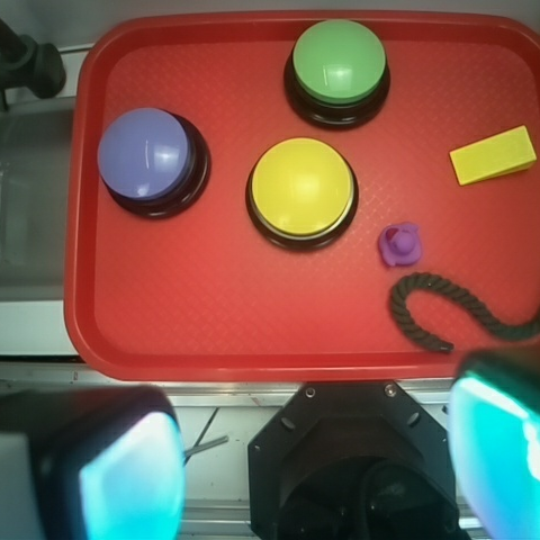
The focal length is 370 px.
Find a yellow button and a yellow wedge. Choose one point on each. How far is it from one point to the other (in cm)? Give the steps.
Yellow button: at (303, 187), depth: about 26.8 cm
Yellow wedge: at (494, 154), depth: about 29.4 cm
Offset across the image: about 15.7 cm
Depth offset = 29.4 - 26.8 = 2.6 cm
Total distance = sqrt(offset across the image^2 + depth offset^2) = sqrt(15.7^2 + 2.6^2) = 15.9 cm
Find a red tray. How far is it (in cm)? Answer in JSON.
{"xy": [204, 326], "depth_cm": 29.1}
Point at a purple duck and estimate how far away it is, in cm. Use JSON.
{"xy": [399, 243], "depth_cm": 27.6}
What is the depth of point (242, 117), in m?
0.306
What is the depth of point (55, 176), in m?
0.302
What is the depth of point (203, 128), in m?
0.305
